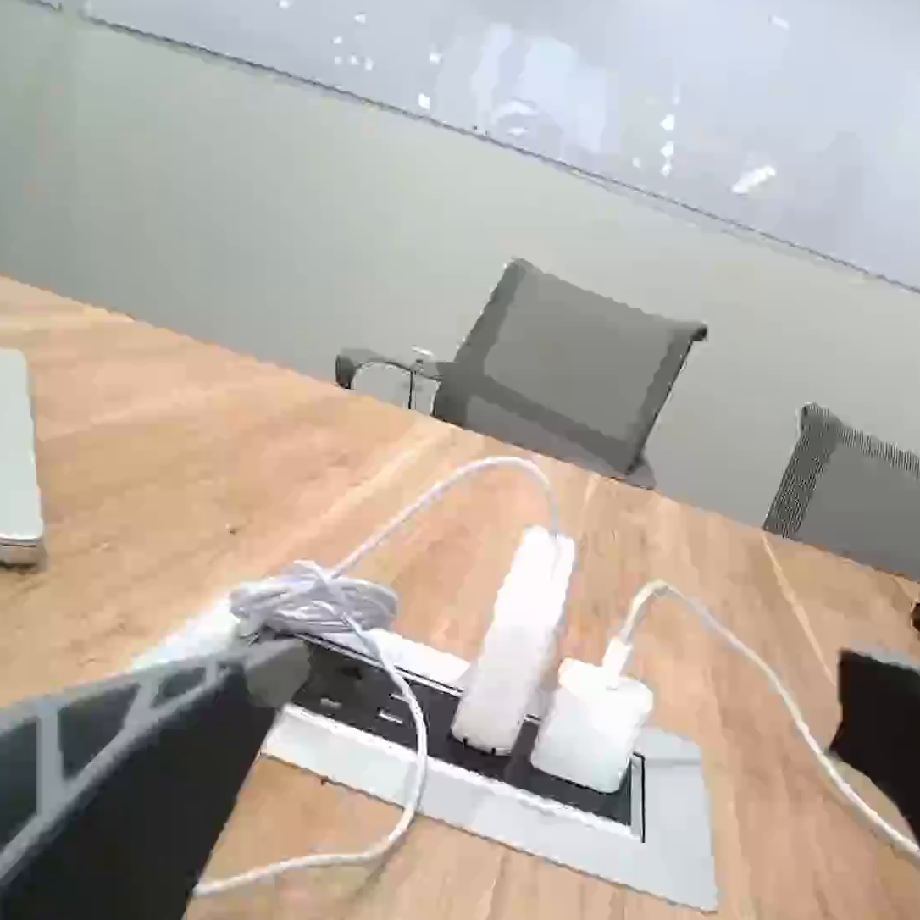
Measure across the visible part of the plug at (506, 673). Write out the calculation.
True size ≈ 10.7 cm
Edge pixels: (478, 749), (559, 535)
Size in the image = √((559 - 478)² + (749 - 535)²) = 229 px
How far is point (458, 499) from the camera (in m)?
0.658
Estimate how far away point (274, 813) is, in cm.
26.8
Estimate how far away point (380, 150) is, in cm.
257.0
